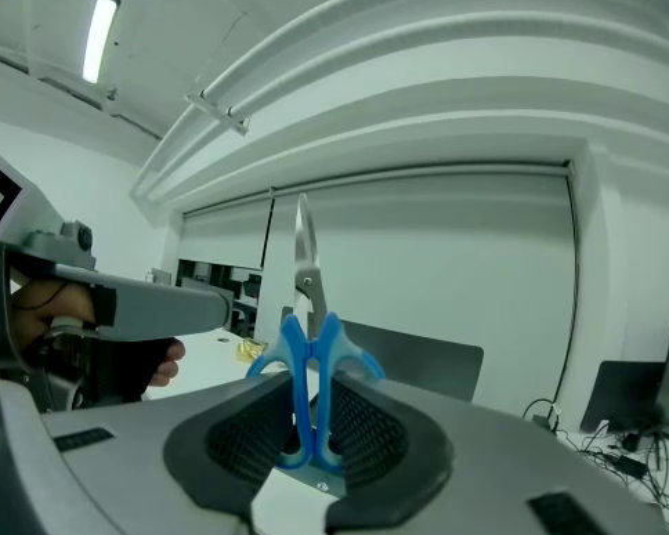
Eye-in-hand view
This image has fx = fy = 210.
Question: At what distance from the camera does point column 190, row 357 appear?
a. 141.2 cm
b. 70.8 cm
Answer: b.

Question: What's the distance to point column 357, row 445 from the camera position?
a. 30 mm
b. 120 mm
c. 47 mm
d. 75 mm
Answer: d.

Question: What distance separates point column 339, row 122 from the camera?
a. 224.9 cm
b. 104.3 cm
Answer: b.

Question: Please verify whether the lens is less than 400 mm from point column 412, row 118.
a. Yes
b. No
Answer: b.

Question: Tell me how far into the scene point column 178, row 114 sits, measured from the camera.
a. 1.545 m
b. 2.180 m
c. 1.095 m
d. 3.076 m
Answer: b.

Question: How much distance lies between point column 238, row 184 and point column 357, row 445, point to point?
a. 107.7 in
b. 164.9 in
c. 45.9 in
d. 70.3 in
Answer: d.

